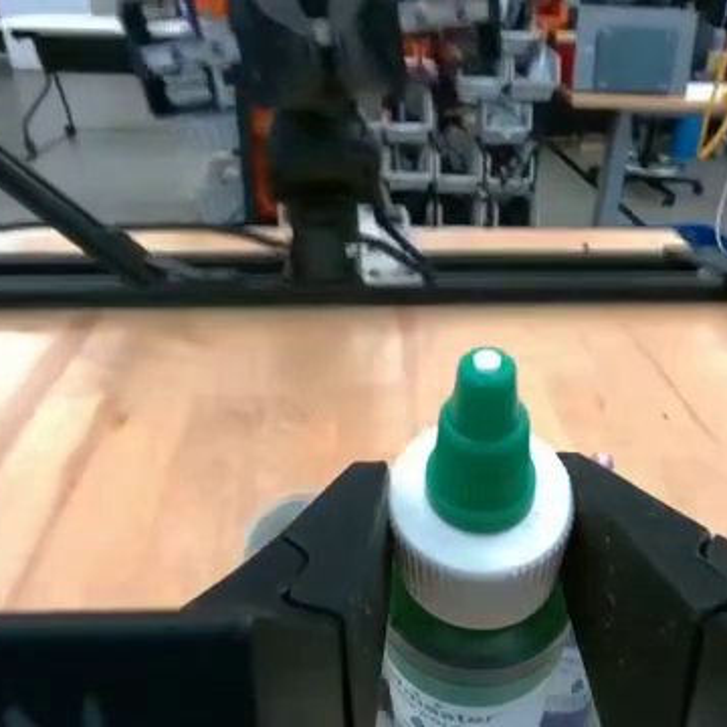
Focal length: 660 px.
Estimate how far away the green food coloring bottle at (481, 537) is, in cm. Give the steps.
Real size ≈ 2.2 cm
Endpoints: (397, 535), (564, 539)
Apparent size = sqrt((564 - 397)^2 + (539 - 535)^2) = 167 px
Depth = focal length * real size / apparent size = 660 * 2.2 / 167 = 8.7 cm
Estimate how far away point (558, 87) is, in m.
1.930
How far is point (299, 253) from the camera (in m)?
0.525
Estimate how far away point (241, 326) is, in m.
0.508
